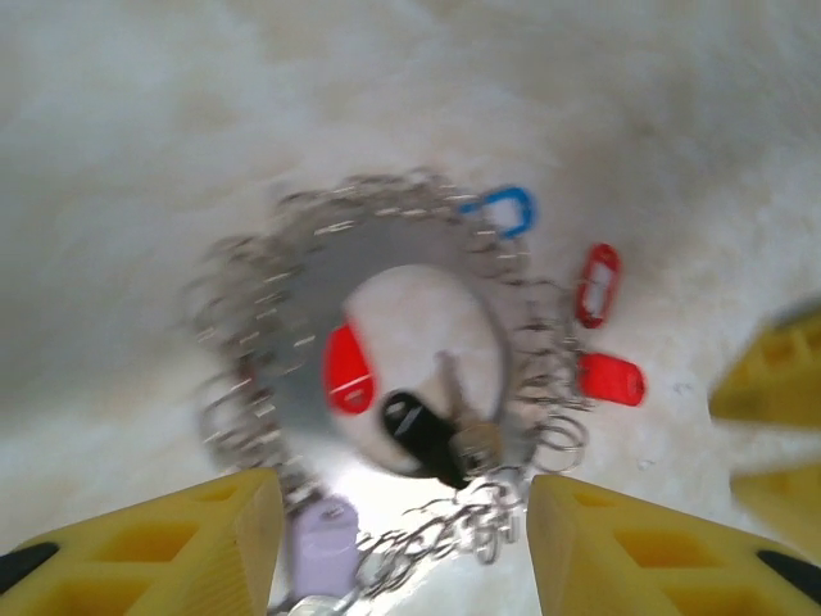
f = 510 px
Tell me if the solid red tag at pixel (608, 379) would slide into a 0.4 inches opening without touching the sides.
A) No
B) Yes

A) No

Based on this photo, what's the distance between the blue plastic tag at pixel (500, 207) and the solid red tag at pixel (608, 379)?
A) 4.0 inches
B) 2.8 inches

A) 4.0 inches

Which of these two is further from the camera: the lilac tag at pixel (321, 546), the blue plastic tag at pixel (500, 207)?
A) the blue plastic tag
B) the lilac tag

A) the blue plastic tag

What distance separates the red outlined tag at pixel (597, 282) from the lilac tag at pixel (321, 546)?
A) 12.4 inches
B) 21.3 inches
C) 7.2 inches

C) 7.2 inches

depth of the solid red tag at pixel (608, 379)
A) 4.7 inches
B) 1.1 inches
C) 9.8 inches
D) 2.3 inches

C) 9.8 inches

